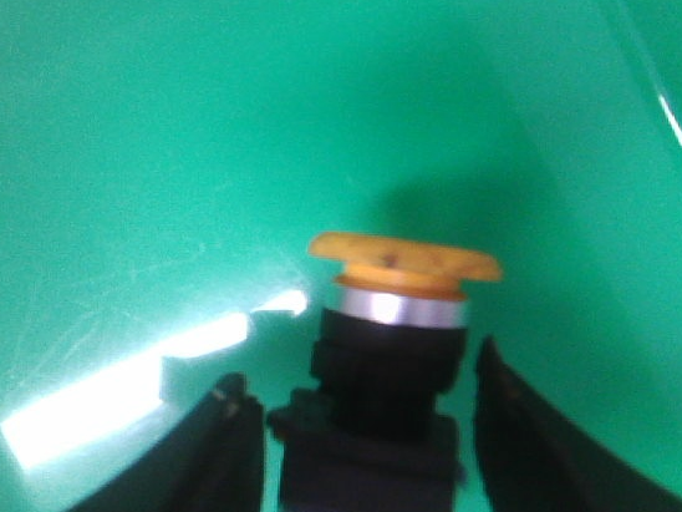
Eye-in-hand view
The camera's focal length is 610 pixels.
<question>the depth at the spot at column 32, row 145?</question>
<answer>That's 154mm.</answer>
<question>Depth reading at the green belt at column 148, row 125?</question>
<answer>Somewhere near 154mm.</answer>
<question>Measure the straight-line distance from the spot at column 65, row 435 to the green belt at column 148, row 125.</question>
<answer>It's about 80mm.</answer>
<question>Estimate depth: the spot at column 464, row 201.</question>
<answer>It's about 154mm away.</answer>
<question>Depth estimate for the spot at column 452, row 405, please.</question>
<answer>Maybe 153mm.</answer>
<question>How far into the scene is the spot at column 530, row 219, counting from the camera?</question>
<answer>Maybe 155mm.</answer>
<question>depth from camera for the spot at column 65, row 435</question>
<answer>Maybe 157mm.</answer>
<question>From where this photo was taken, how far away is the spot at column 184, row 158?</question>
<answer>Approximately 154mm.</answer>
